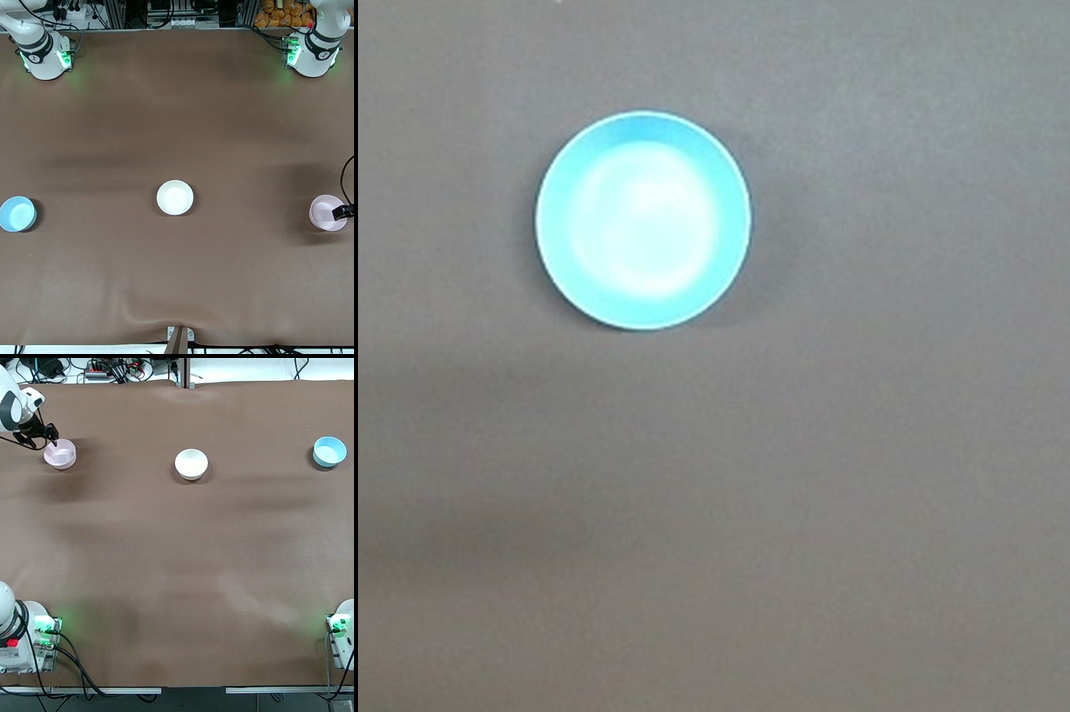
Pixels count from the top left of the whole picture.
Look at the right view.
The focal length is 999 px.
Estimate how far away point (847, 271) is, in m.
0.598
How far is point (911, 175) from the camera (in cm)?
58.4
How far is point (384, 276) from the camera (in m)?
0.611
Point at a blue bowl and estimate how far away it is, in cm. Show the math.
Pixel: (644, 222)
Edge pixels: (566, 145), (719, 298)
Apparent size = sqrt((719 - 566)^2 + (298 - 145)^2) = 216 px
True size: about 12.4 cm
Distance = focal length * true size / apparent size = 999 * 12.4 / 216 = 57.4 cm
